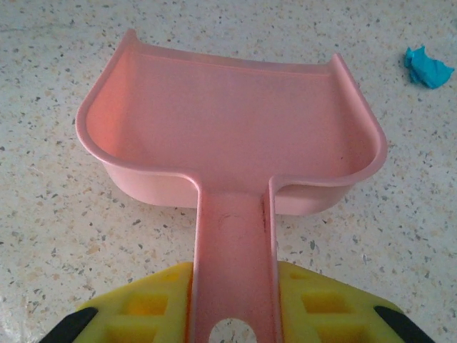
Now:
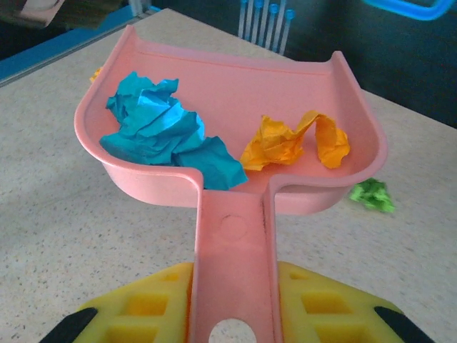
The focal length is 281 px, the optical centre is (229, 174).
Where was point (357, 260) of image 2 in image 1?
out of view
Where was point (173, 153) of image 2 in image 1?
moved
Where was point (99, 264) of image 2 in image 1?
[61, 181]
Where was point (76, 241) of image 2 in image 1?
[23, 121]
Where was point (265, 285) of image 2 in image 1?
moved
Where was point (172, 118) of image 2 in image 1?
moved
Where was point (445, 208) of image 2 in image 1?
out of view
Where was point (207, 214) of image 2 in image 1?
moved
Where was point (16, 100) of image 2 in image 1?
out of view
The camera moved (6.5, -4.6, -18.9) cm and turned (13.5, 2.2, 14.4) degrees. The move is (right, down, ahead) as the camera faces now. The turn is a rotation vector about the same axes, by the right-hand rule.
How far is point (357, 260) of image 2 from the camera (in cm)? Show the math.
In image 1: out of view, so can't triangulate
Depth by eye ≈ 34.4 cm
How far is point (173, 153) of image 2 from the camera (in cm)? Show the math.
In image 1: it moved, so can't triangulate
Depth by eye ≈ 12.3 cm
